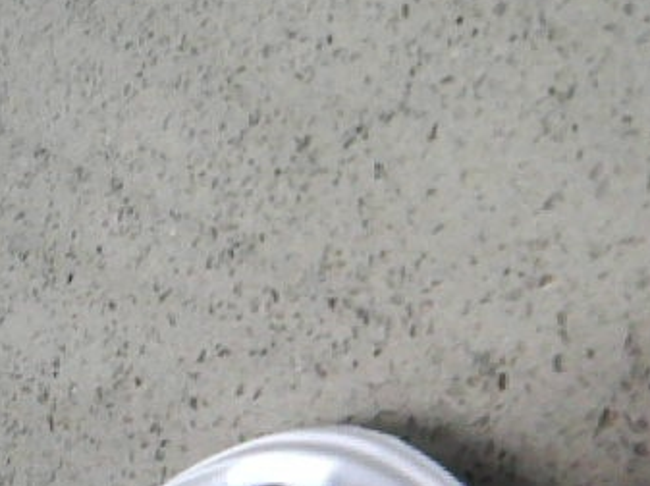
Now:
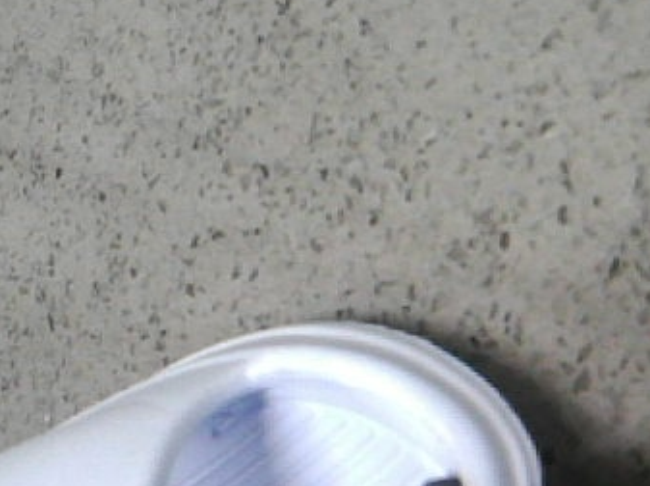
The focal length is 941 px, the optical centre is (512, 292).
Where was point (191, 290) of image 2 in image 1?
[195, 403]
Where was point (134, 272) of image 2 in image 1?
[138, 381]
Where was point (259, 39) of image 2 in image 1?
[277, 171]
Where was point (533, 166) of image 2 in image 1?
[531, 315]
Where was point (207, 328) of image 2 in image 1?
[207, 442]
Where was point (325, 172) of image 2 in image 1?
[333, 302]
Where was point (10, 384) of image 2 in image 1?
[5, 481]
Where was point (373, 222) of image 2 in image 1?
[377, 354]
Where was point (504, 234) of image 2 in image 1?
[502, 376]
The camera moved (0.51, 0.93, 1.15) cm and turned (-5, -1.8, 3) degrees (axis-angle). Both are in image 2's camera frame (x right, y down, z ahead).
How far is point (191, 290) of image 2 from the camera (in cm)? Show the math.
Match in image 1: (195, 403)
Lens distortion: small
Without the rotation = (195, 403) rotated by (5, 1.8, -3) degrees = (234, 335)
Shift in y = 335 - 290 = 45 px
Pixels from centre = 335 - 292 = 43 px
Depth = (focal length × move down - pixels from centre × move ahead) / shift = (941 × 0.93 - 43 × 1.15) / 45 = (875.13 - 49.45) / 45 = 825.68 / 45 = 18.3 cm
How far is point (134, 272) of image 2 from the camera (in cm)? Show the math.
Match in image 1: (138, 381)
Lens distortion: small
Without the rotation = (138, 381) rotated by (5, 1.8, -3) degrees = (177, 316)
Shift in y = 316 - 272 = 44 px
Pixels from centre = 316 - 292 = 24 px
Depth = (focal length × move down - pixels from centre × move ahead) / shift = (941 × 0.93 - 24 × 1.15) / 44 = (875.13 - 27.6) / 44 = 847.53 / 44 = 19.3 cm
